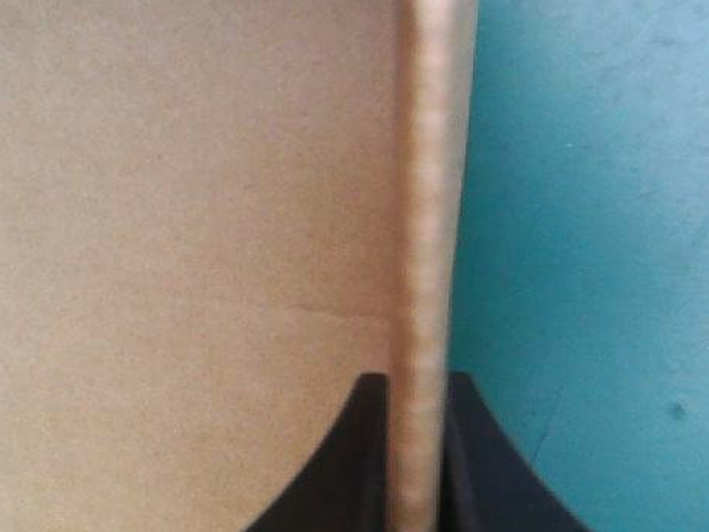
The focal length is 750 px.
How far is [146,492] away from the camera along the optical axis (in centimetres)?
20.8

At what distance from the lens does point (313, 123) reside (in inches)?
6.62

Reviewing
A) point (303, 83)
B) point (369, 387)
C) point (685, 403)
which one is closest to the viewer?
point (369, 387)

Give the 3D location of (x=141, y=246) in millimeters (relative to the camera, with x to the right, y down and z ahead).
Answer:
(-51, -5, 185)

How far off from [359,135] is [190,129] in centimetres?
3.9

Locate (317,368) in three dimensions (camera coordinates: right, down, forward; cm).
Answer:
(-0.9, 2.5, 18.8)

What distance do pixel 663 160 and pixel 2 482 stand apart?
194 millimetres

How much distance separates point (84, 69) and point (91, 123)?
0.039 feet

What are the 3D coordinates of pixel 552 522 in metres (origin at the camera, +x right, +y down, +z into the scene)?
(0.020, 0.026, 0.079)

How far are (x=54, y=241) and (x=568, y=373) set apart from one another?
13.7 cm

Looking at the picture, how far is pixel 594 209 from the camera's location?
19.4 cm

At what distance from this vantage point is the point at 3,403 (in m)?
0.21

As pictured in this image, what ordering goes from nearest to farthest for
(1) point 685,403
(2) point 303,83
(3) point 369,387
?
1. (3) point 369,387
2. (2) point 303,83
3. (1) point 685,403

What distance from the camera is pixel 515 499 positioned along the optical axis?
0.08 m

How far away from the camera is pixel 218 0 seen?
16.3 centimetres

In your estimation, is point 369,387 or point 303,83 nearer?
point 369,387

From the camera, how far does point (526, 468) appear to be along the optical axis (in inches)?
3.58

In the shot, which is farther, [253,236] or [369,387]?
[253,236]

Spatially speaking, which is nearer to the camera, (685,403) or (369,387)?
(369,387)

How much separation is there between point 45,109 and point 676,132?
0.15 meters

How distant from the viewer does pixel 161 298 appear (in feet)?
0.62

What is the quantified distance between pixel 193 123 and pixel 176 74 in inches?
0.44

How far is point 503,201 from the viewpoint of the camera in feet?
0.65
